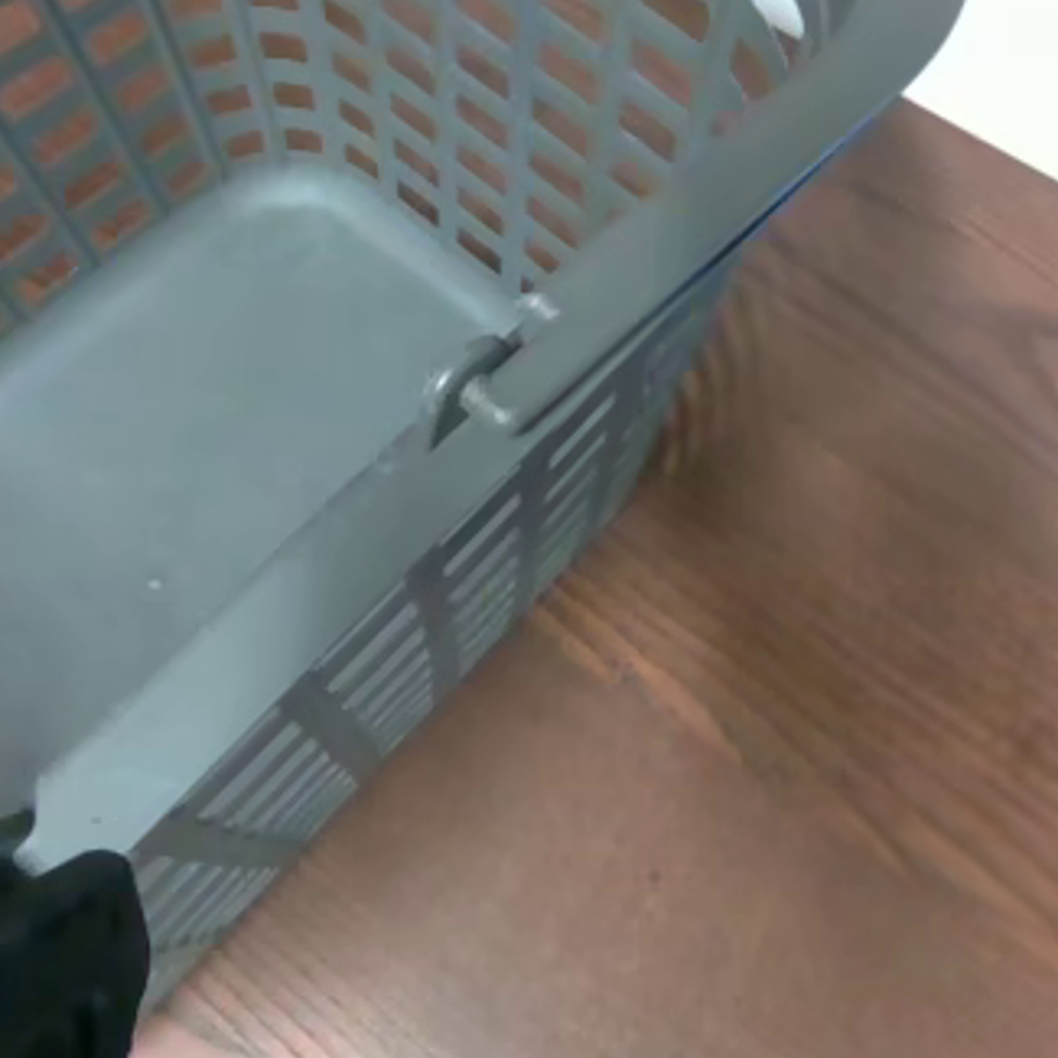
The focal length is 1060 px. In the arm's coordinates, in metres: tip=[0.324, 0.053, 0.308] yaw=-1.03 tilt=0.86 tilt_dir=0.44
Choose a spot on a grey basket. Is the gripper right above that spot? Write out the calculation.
Grey basket: at (222, 245)
Where the gripper would land: (542, 972)
Offset right in the picture ≈ -0.152 m
Offset up in the picture ≈ 0.292 m
Picture right, in the arm's axes = (cos(yaw), sin(yaw)) = (cos(-1.03), sin(-1.03)) = (0.515, -0.857)
Picture up, in the arm's axes = (-sin(yaw), cos(yaw)) = (0.857, 0.515)
Move = offset right × picture right + offset up × picture up = -0.152 × (0.515, -0.857) + 0.292 × (0.857, 0.515) = (0.172, 0.281) m
Target = tip + move = (0.324, 0.053) + (0.172, 0.281) = (0.496, 0.334) m
Length of the move = √(0.172² + 0.281²) = 0.329 m
Lined up (within 0.02 m)? 0.329 ≥ 0.02, so no
